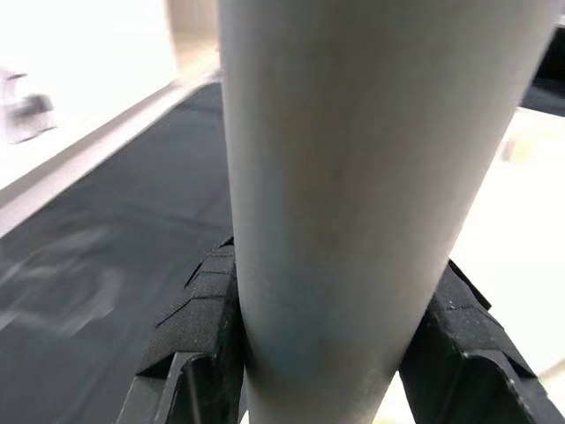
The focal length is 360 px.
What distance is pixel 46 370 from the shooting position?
228 millimetres

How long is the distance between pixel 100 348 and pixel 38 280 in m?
0.09

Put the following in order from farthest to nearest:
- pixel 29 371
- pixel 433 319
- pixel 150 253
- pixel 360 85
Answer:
1. pixel 150 253
2. pixel 29 371
3. pixel 433 319
4. pixel 360 85

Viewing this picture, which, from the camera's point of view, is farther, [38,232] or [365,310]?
[38,232]

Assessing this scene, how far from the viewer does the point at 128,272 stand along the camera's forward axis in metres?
0.29

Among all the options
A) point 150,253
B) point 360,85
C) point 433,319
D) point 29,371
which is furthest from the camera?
point 150,253

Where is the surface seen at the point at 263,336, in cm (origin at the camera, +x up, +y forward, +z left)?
(-2.4, 6.5, 0.3)

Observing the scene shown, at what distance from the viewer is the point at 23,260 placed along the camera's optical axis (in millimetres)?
294

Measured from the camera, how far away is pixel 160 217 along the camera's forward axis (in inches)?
13.38

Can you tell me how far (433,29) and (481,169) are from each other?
24 mm

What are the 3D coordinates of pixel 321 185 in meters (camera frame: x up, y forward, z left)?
(0.003, 0.050, -0.006)

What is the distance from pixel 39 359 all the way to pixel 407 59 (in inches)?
11.20

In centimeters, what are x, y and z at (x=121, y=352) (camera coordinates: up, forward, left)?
(-9.8, 23.9, 10.8)

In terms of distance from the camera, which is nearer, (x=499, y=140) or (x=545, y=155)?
(x=499, y=140)

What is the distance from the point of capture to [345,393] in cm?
6.9

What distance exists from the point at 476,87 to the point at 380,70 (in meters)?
0.01

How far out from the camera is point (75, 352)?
0.780ft

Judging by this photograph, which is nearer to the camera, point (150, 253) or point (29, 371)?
point (29, 371)

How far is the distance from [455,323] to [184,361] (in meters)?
0.05

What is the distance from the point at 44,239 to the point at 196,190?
14.1 cm

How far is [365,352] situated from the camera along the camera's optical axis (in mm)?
62

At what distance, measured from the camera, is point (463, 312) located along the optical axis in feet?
0.21

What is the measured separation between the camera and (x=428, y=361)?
0.07 metres
